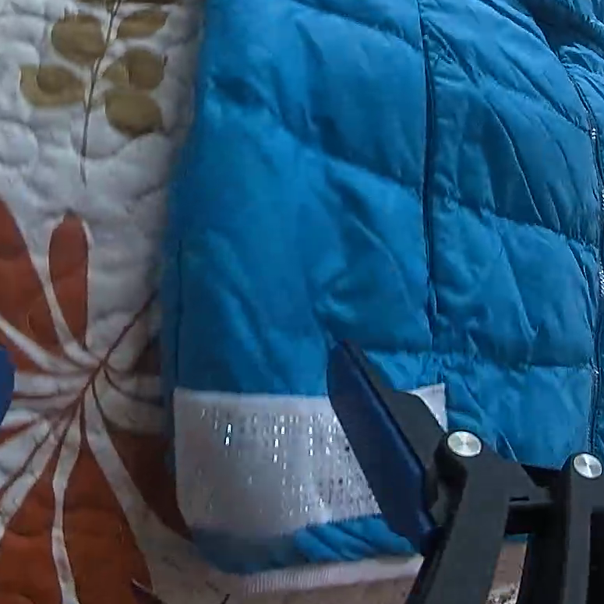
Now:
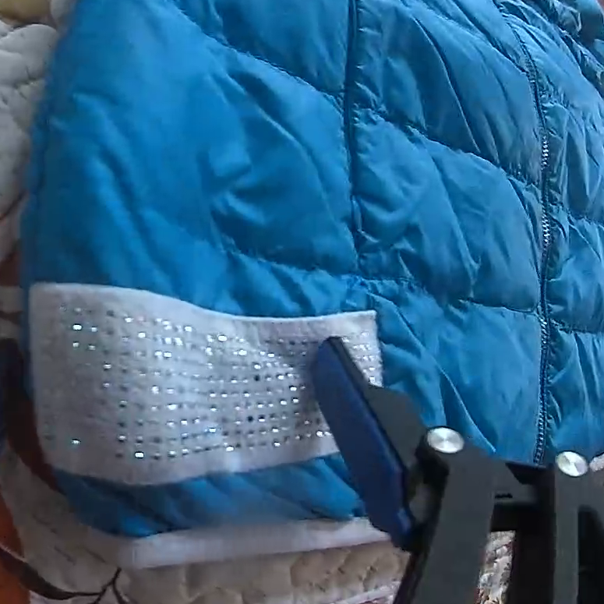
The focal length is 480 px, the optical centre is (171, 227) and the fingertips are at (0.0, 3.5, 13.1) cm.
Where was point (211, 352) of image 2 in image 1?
[312, 431]
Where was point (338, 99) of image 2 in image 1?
[418, 191]
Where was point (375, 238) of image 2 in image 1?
[447, 319]
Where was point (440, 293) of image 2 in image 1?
[502, 361]
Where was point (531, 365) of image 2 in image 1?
[579, 417]
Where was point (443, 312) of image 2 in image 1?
[504, 376]
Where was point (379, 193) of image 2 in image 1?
[452, 279]
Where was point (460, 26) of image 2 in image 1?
[527, 97]
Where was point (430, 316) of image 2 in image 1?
[492, 381]
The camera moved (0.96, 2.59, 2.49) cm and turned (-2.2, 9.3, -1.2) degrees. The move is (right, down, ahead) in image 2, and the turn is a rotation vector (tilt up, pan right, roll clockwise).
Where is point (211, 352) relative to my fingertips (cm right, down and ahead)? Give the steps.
Same point in image 1: (312, 431)
Lens distortion: too large to triangulate
Depth ≈ 10.6 cm
Right of the camera = (x − centre x) × depth / focal length = (211 − 171) × 10.6 / 480 = 0.9 cm
Down from the camera = (y − centre y) × depth / focal length = (352 − 227) × 10.6 / 480 = 2.8 cm
Offset = (right, down, depth) − fingertips = (0.9, 2.8, 10.6) − (0.0, 3.5, 13.1) = (0.9, -0.7, -2.5) cm
Is that point where the fingertips would close? maybe
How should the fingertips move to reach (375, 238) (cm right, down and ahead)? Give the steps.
Same point in image 1: (447, 319)
Lens distortion: too large to triangulate
Depth ≈ 14.0 cm
Right of the camera ≈ 6.4 cm
Down from the camera ≈ 0.3 cm
Offset = (right, down, depth) − fingertips = (6.4, 0.3, 14.0) − (0.0, 3.5, 13.1) = (6.4, -3.2, 0.9) cm
Is that point where the fingertips would close? no
